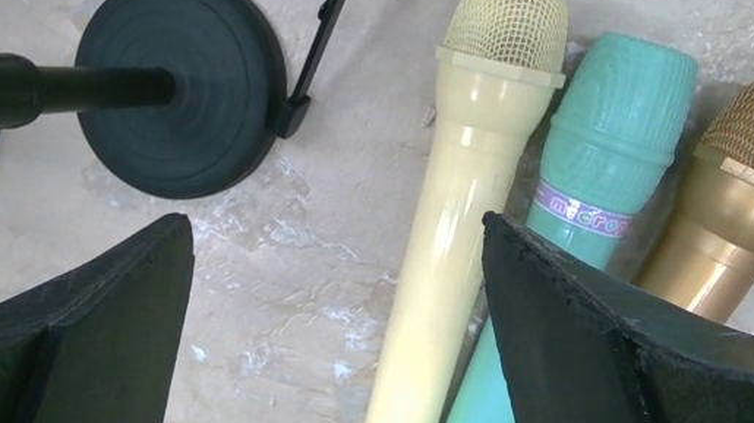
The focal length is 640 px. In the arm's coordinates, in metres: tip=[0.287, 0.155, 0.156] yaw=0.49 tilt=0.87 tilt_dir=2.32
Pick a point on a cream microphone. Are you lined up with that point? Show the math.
Cream microphone: pixel (502, 53)
Where the gripper would land, going straight down: (415, 219)
Error right in the picture ~ 0.035 m
Error up in the picture ~ 0.062 m
Picture right, in the arm's axes = (cos(yaw), sin(yaw)) = (cos(0.49), sin(0.49)) = (0.882, 0.471)
Picture up, in the arm's axes = (-sin(yaw), cos(yaw)) = (-0.471, 0.882)
Move = error right * picture right + error up * picture up = 0.035 * (0.882, 0.471) + 0.062 * (-0.471, 0.882) = (0.002, 0.071) m
Goal = tip + move = (0.287, 0.155) + (0.002, 0.071) = (0.289, 0.226) m
Distance to move = sqrt(0.002**2 + 0.071**2) = 0.071 m
Lined up (within 0.02 m)? 0.071 >= 0.02, so no
